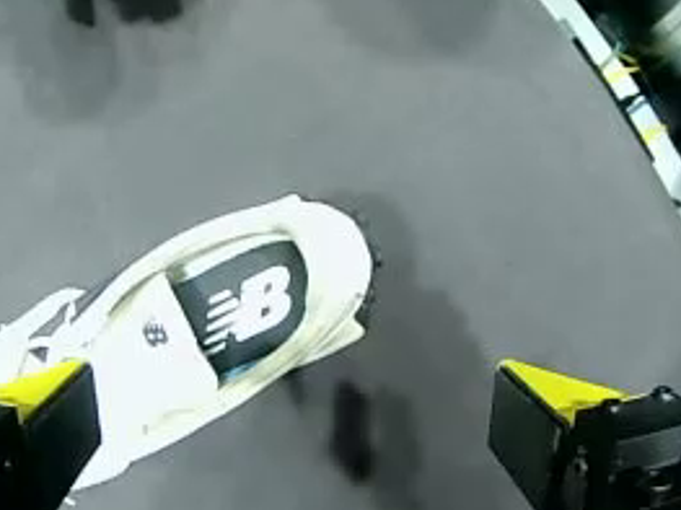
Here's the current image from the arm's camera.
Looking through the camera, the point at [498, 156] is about 13.4 inches away.
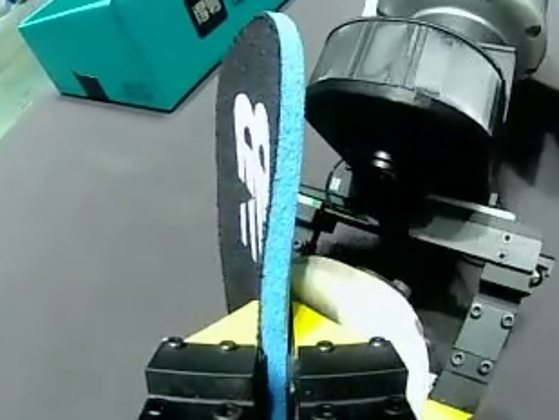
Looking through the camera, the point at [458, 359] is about 5.2 inches away.
